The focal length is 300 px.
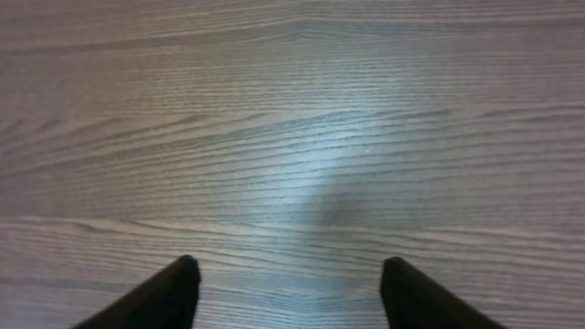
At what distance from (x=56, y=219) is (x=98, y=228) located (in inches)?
2.25

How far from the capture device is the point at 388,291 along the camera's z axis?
3.53 inches

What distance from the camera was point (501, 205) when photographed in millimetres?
287

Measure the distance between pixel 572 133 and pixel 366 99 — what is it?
19.6 cm

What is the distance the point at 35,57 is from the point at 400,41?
0.438 m

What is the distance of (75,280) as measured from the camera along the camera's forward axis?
345mm

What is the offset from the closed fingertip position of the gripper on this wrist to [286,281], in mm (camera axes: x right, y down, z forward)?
(-3, 89, 218)

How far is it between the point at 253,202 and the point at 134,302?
0.849 ft

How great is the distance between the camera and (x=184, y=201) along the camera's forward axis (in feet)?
1.088

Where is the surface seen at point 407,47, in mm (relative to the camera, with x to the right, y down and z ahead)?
(122, -121, 306)

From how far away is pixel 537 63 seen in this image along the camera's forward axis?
0.289 meters

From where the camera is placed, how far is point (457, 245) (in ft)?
0.955

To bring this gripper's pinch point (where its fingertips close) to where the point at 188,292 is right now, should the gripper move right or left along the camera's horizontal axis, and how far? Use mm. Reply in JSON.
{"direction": "left", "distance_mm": 30}

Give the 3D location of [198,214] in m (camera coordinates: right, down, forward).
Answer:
(-0.101, 0.057, 0.329)

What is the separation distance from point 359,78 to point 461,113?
108mm

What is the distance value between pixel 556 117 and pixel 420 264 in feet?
0.634

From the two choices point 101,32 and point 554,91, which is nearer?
point 554,91

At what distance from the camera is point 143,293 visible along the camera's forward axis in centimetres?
6.6

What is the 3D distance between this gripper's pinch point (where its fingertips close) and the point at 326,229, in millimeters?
221

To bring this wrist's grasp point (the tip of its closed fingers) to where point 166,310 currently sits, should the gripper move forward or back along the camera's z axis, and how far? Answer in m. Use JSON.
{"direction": "back", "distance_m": 0.023}

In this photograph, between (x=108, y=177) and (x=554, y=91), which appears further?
(x=108, y=177)

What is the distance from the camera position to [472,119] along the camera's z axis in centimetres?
29.4

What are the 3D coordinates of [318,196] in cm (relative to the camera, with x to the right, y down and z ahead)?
(3.0, 3.5, 31.2)

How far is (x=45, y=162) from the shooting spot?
0.358 m

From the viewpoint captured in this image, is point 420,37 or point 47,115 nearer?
point 420,37
